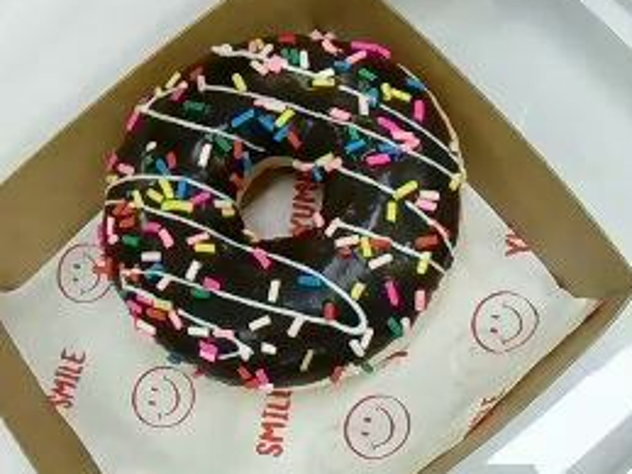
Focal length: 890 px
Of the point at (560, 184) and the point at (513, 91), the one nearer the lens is the point at (560, 184).
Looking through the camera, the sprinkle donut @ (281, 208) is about 22.9 cm away.
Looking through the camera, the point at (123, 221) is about 21.9 cm away.
